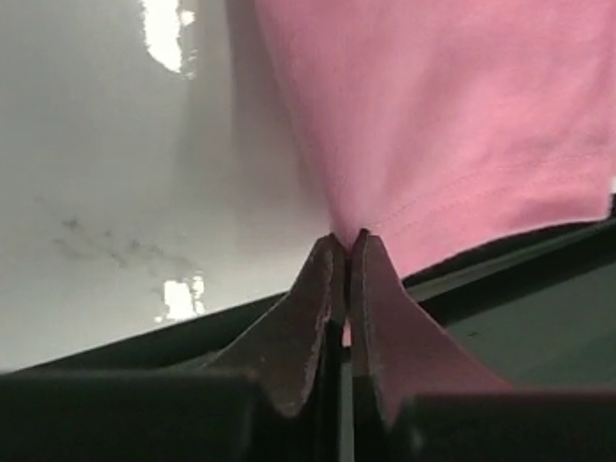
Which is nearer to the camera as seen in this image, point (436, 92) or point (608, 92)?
point (436, 92)

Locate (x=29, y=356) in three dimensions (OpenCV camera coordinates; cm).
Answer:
(-5.8, 2.6, 15.2)

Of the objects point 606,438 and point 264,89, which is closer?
point 606,438

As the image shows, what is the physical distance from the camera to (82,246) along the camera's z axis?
14.5 cm

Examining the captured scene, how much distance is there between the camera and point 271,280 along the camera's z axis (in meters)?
0.17

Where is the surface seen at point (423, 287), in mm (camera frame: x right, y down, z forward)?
(36, 17, 212)

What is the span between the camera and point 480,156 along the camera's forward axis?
0.17 m

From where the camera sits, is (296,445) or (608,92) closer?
(296,445)

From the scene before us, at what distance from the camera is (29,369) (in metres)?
0.15

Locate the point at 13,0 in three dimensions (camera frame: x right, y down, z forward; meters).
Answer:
(-0.049, -0.038, 0.115)

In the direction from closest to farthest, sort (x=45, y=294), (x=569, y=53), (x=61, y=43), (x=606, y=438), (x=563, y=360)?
1. (x=606, y=438)
2. (x=61, y=43)
3. (x=45, y=294)
4. (x=569, y=53)
5. (x=563, y=360)

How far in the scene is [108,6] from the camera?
0.404 ft

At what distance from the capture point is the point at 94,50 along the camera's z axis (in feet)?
0.41

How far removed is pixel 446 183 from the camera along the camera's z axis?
17.1 cm

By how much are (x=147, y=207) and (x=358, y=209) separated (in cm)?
4.5

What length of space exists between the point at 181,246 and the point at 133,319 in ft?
0.07

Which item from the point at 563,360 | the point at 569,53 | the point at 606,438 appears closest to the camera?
the point at 606,438

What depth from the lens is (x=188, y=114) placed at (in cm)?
14.1

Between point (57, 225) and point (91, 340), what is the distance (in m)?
0.03

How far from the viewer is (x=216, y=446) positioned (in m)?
0.03

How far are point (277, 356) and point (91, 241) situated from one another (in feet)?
0.24

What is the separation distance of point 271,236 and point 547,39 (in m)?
0.09
